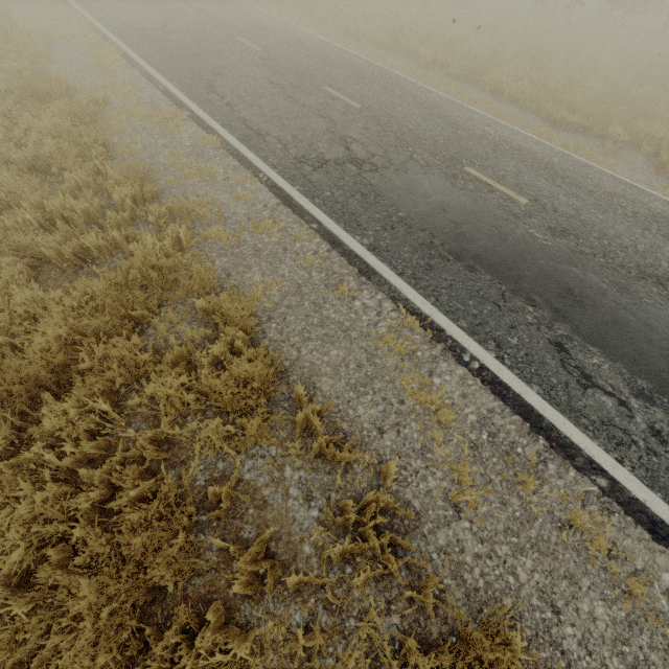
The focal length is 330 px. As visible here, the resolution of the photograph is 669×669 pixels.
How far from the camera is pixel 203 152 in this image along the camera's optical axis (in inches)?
269

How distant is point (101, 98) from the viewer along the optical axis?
300 inches

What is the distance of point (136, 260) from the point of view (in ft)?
12.5

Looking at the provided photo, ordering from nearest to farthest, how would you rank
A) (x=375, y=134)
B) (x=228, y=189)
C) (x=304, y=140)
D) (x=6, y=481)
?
(x=6, y=481) → (x=228, y=189) → (x=304, y=140) → (x=375, y=134)

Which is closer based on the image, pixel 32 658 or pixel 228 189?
pixel 32 658

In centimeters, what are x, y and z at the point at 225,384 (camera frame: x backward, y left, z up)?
(-319, 104, -47)

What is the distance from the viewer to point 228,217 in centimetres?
560

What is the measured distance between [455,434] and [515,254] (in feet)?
11.0

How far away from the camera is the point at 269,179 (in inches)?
246

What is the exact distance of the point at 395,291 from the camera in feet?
15.6

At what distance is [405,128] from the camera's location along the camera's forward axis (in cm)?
803

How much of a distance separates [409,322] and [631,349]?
2.90 metres

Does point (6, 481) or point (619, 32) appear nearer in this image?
point (6, 481)

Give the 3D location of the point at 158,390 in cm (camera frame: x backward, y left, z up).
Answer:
(-311, 164, -52)

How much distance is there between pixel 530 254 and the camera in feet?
17.7

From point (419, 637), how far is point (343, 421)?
182 cm

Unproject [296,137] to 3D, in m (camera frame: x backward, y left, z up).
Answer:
(-7.23, 0.82, 4.26)

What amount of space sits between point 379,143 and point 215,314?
5645 mm

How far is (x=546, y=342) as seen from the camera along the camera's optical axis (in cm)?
433

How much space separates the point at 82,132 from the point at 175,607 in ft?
22.8

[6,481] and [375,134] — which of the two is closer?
[6,481]

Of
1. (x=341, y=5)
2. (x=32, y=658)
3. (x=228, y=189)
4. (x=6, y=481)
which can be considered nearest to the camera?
(x=32, y=658)

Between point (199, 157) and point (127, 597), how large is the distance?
707 centimetres
